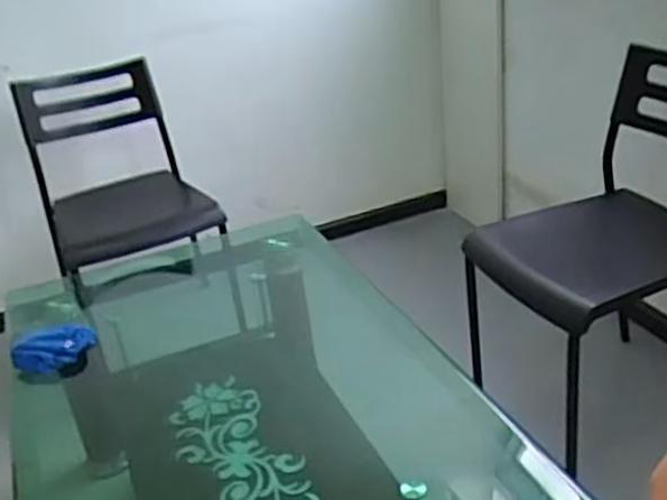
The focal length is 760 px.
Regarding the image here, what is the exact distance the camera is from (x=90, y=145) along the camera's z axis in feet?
7.090

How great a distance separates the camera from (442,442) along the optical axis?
1750mm

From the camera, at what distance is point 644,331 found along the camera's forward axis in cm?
194.4

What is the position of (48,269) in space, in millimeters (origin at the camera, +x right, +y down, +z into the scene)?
(-864, 60, 2323)

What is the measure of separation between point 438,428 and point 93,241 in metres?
0.952

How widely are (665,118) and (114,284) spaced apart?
1.693 meters

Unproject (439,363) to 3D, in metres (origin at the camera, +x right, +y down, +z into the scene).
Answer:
(0.226, 0.241, 1.599)

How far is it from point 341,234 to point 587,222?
1.136 m

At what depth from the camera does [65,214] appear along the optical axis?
205.9cm

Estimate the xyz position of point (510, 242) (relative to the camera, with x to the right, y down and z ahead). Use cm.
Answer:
(36.8, -1.5, 156.3)

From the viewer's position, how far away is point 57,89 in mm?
2186

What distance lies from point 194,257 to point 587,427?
1.299m

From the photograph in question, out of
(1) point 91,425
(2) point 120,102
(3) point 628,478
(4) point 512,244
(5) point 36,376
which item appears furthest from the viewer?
(2) point 120,102

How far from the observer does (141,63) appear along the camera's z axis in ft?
7.241

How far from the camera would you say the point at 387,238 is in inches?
109.33

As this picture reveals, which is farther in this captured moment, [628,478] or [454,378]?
[628,478]

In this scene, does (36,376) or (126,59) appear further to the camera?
(126,59)

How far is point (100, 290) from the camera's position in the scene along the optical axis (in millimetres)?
2422

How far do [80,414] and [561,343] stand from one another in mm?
1224

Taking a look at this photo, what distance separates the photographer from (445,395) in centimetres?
162.7

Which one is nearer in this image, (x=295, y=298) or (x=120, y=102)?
(x=295, y=298)

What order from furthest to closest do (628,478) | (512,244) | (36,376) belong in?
1. (628,478)
2. (512,244)
3. (36,376)

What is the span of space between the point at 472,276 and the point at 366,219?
110.9 centimetres
